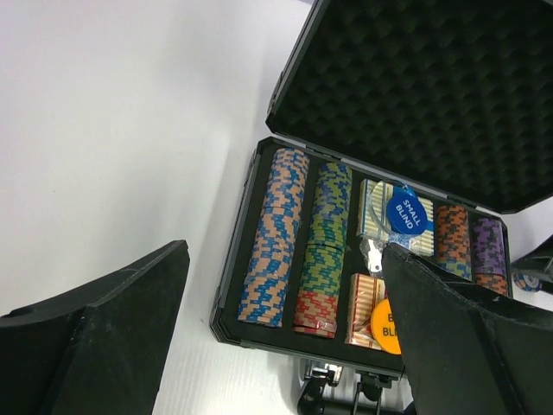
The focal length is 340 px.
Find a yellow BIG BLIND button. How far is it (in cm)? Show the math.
Location: (383, 328)
Edges: (377, 304), (389, 351)
Size in the image = √((389 − 377)² + (351 − 304)²) = 49 px
Actual size ≈ 4.1 cm
Depth = focal length × actual size / size in the image = 340 × 4.1 / 49 = 28.4 cm
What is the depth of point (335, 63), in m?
0.295
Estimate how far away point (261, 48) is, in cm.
46.8
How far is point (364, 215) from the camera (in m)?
0.353
